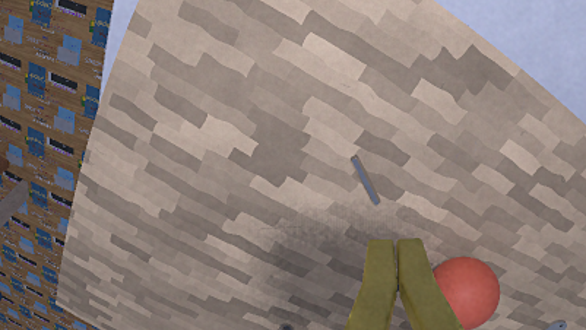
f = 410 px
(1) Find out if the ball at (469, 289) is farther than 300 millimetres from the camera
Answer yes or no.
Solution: No.
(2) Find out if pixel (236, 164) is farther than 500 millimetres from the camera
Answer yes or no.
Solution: No.
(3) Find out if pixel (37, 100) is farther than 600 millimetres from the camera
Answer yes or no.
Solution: Yes.
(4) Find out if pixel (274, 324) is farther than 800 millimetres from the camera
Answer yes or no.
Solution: No.
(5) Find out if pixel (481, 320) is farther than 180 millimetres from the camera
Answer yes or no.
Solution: Yes.
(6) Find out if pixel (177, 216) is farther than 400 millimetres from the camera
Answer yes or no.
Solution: No.
